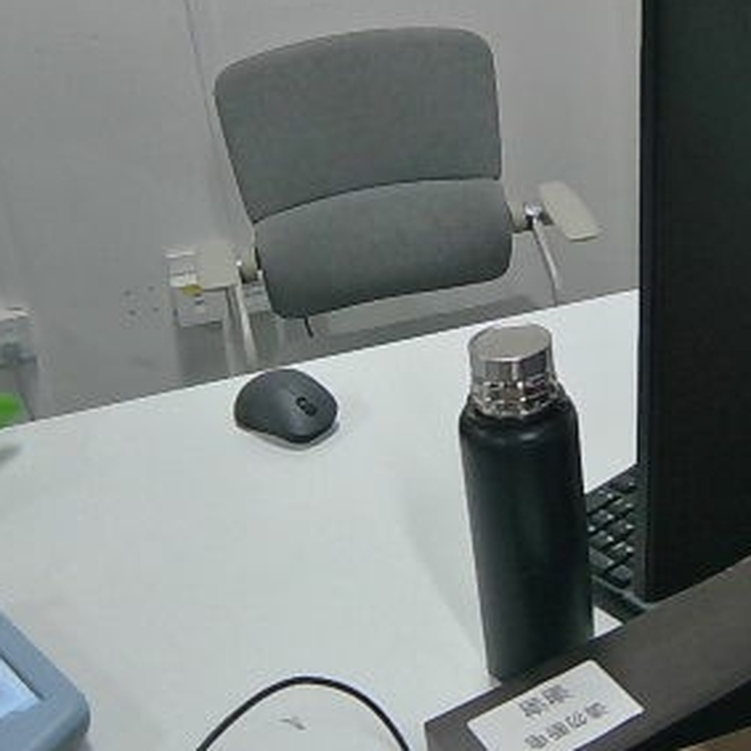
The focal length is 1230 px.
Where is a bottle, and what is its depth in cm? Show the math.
Position in the image: (524, 478)
Opposite edges: (468, 505), (582, 495)
Size in the image = √((582 - 468)² + (505 - 495)²) = 114 px
Physical size ≈ 6.6 cm
Distance from the camera = focal length · physical size / size in the image = 1230 · 6.6 / 114 = 71.2 cm
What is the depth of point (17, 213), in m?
2.224
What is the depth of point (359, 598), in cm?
85.1
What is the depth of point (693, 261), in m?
0.539
